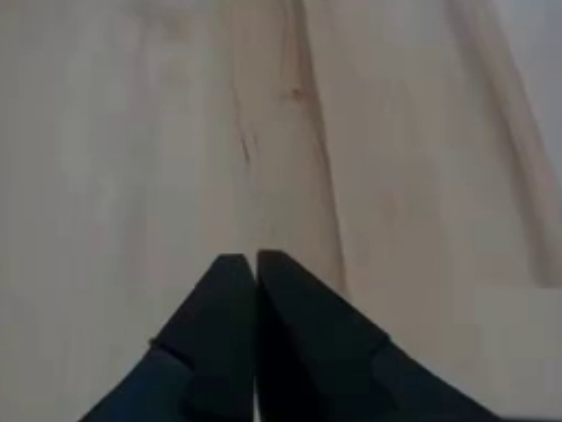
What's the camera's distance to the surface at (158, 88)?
26.0 cm
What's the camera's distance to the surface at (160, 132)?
25.1 cm
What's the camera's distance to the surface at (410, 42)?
31.2 cm
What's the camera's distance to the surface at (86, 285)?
21.4 cm
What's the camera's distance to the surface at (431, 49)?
31.3 cm
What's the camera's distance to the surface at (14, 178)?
22.5 cm
